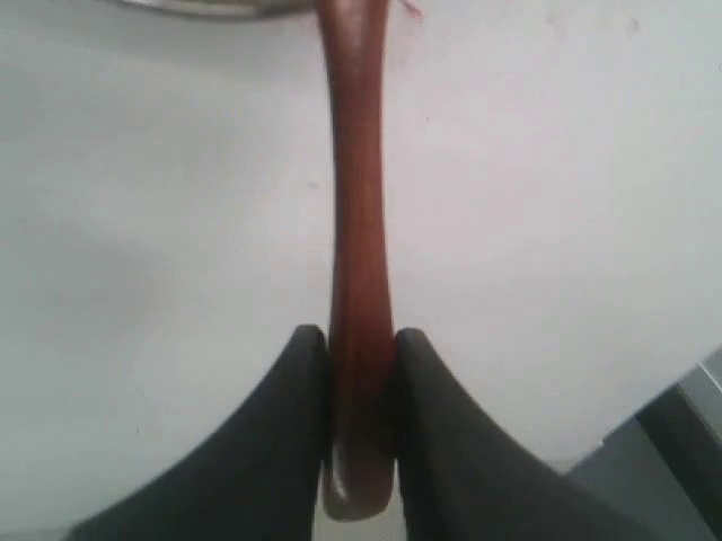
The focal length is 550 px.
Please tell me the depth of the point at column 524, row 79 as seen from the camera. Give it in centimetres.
23.9
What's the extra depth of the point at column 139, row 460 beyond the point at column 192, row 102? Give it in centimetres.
13.7
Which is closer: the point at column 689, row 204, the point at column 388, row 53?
point at column 388, row 53
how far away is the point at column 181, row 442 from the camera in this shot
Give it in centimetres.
33.7
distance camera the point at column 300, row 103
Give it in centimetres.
21.2
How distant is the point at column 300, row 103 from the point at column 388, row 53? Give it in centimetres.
3.8
